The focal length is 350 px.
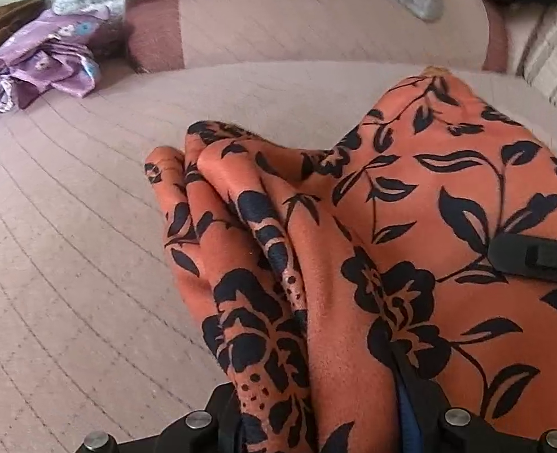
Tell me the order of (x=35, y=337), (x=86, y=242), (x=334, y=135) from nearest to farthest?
(x=35, y=337), (x=86, y=242), (x=334, y=135)

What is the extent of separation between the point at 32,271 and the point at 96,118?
23.6 cm

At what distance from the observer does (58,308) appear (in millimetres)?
196

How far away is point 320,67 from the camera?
51.1 centimetres

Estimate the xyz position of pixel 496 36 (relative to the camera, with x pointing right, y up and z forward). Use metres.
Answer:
(0.468, 0.451, 0.583)

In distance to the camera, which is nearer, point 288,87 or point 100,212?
point 100,212

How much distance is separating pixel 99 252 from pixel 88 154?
146 mm

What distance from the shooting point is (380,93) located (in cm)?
44.9

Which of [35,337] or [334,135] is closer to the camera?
[35,337]

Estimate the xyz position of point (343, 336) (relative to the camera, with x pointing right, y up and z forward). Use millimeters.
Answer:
(18, -31, 93)

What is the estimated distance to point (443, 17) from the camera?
0.536m

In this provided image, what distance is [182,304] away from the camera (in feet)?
0.674

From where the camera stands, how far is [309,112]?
0.388 meters

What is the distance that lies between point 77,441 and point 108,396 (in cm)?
3.3

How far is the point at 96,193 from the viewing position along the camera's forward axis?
0.278 metres

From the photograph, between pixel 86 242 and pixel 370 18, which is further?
pixel 370 18

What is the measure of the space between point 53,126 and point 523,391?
510 millimetres

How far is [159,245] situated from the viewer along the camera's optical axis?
9.38 inches

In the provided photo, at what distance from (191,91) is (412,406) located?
1.456ft

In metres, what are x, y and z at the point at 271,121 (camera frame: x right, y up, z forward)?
(-0.009, 0.114, 0.366)

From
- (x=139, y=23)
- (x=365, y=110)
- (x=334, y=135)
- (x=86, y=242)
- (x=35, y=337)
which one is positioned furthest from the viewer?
(x=139, y=23)

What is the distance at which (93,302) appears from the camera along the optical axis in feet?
0.661

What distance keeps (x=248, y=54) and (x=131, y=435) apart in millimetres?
551
